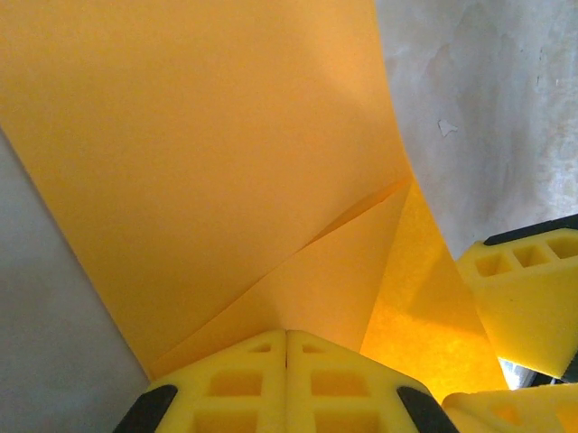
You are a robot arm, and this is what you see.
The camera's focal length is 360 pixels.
depth of the surface at (365, 176)

11.0 cm

Measure how far the surface at (493, 176) and the surface at (15, 236) are from each other.

19.5 cm

How much distance lies between the surface at (401, 297) and the surface at (237, 58), point to point?

9.1 cm

